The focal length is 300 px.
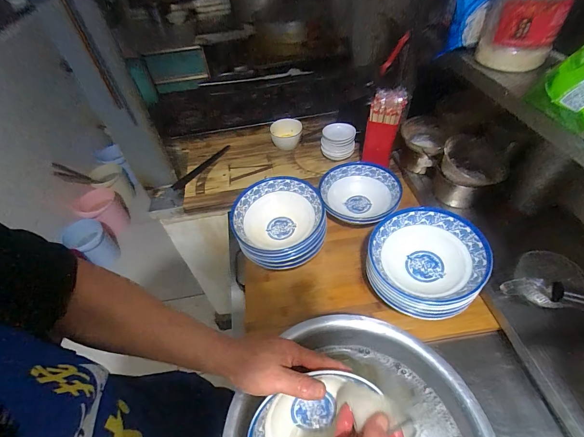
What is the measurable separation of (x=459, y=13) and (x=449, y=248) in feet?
1.419

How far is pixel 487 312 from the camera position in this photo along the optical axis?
579 mm

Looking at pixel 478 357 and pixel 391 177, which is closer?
pixel 478 357

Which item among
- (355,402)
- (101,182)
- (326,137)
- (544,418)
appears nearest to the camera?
(355,402)

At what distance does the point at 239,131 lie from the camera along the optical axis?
0.990m

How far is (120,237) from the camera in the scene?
203.1cm

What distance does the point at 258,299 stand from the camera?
64.0cm

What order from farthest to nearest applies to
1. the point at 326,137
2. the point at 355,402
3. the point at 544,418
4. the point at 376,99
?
the point at 326,137
the point at 376,99
the point at 544,418
the point at 355,402

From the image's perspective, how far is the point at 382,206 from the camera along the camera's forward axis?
0.741 meters

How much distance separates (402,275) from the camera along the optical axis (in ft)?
1.894

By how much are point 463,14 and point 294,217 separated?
1.622 ft

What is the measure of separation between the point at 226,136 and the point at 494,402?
37.19 inches

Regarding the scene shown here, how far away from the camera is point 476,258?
1.721 ft

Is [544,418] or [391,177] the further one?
[391,177]

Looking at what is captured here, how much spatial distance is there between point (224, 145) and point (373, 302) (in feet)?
2.218

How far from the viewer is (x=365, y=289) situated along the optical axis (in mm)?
636

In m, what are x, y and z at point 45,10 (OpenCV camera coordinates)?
(-0.473, -0.400, 0.557)

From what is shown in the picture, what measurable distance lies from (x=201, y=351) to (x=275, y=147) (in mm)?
691

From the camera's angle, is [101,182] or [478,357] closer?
[478,357]

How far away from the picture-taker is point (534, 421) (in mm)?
498

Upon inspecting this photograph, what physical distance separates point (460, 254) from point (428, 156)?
0.320 metres

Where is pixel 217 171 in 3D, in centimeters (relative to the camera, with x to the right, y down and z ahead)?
(-23.0, -14.5, 90.1)

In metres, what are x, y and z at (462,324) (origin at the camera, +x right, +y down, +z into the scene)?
(0.329, 0.205, 0.578)
